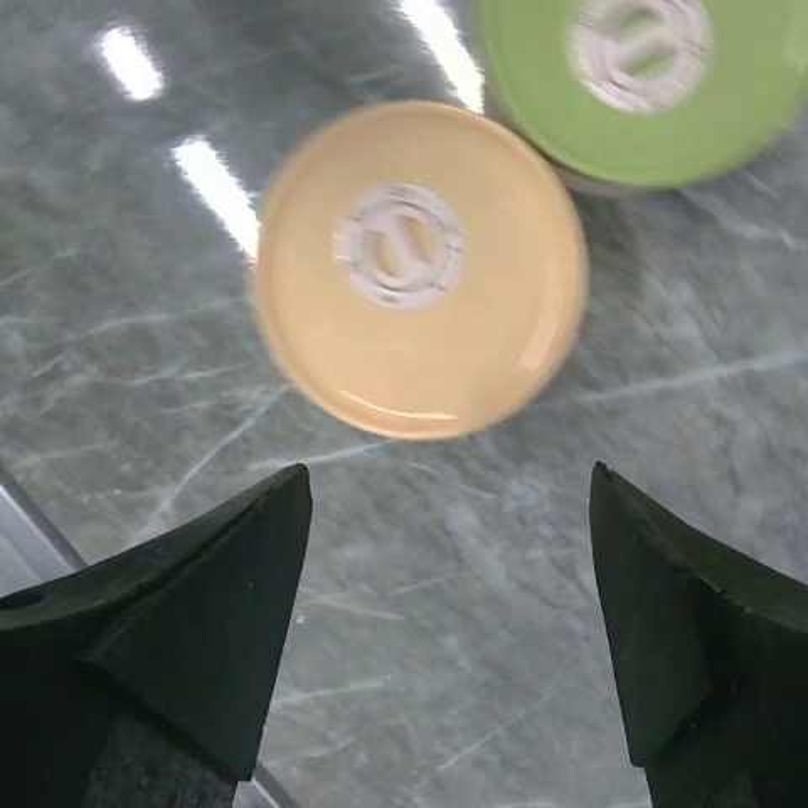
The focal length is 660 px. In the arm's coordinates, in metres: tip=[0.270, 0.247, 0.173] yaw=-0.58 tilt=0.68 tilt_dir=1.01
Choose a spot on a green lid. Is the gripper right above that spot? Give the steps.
Green lid: pixel (643, 93)
Going straight down, the gripper lands at: (460, 405)
Gap right in the image ≈ 0.060 m
Gap up in the image ≈ 0.104 m
Image right, in the arm's axes = (cos(yaw), sin(yaw)) = (cos(-0.58), sin(-0.58)) = (0.836, -0.548)
Image up, in the arm's axes = (-sin(yaw), cos(yaw)) = (0.548, 0.836)
Move = gap right × image right + gap up × image up = 0.060 × (0.836, -0.548) + 0.104 × (0.548, 0.836) = (0.107, 0.054) m
Target = tip + move = (0.270, 0.247) + (0.107, 0.054) = (0.377, 0.301) m
Distance to move = √(0.107² + 0.054²) = 0.120 m
Lined up (within 0.02 m)? 0.120 ≥ 0.02, so no
